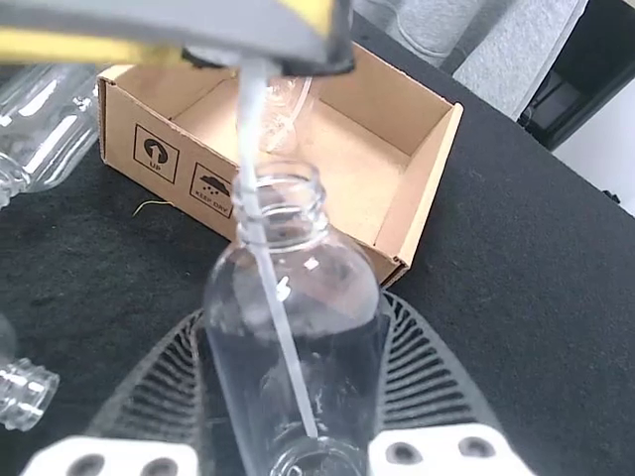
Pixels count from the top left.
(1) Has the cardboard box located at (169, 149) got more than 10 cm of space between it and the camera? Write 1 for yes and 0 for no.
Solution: 1
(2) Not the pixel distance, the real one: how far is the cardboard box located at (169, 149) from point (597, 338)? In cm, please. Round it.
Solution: 27 cm.
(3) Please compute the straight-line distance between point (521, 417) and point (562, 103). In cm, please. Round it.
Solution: 72 cm.
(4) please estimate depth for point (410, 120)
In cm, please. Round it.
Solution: 29 cm.
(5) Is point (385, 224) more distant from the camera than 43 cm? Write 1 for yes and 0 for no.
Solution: 0
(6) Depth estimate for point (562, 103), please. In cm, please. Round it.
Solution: 78 cm.
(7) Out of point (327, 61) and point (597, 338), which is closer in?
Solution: Point (327, 61).
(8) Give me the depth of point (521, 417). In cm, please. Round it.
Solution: 23 cm.
